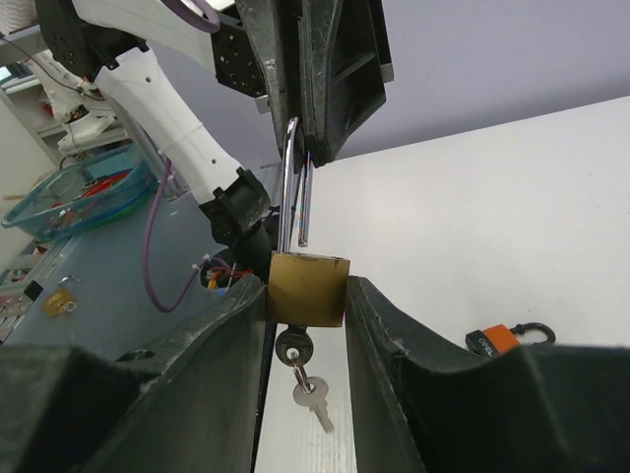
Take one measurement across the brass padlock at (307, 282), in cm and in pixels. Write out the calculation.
Actual span ≈ 2.6 cm
Edge pixels: (303, 325), (311, 255)
Span in the image = √((311 - 303)² + (325 - 255)²) = 70 px
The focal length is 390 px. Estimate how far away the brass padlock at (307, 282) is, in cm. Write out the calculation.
Distance from the camera = focal length × actual span / span in the image = 390 × 2.6 / 70 = 14.5 cm
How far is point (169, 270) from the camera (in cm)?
67.2
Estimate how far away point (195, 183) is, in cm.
50.6
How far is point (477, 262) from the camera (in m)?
0.49
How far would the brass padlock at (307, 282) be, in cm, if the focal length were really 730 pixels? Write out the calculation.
Distance from the camera = focal length × actual span / span in the image = 730 × 2.6 / 70 = 27.1 cm
